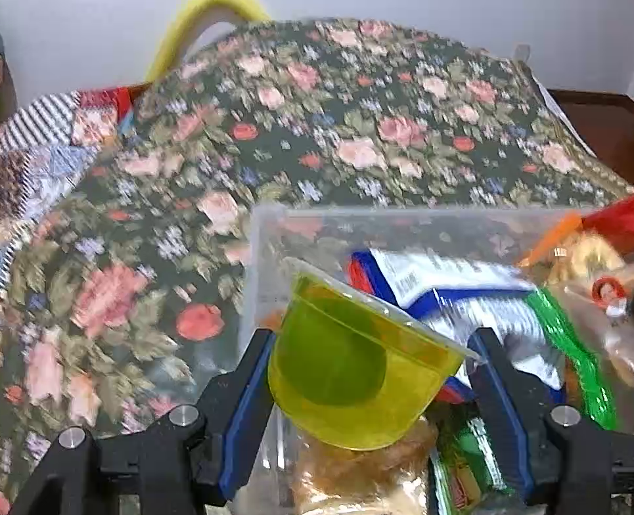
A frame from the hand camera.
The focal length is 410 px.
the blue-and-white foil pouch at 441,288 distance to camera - 157 millimeters
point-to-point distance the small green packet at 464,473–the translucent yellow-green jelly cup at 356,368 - 102 millimeters
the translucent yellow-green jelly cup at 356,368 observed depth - 88 millimeters
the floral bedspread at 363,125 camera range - 475 millimeters
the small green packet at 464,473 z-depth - 145 millimeters
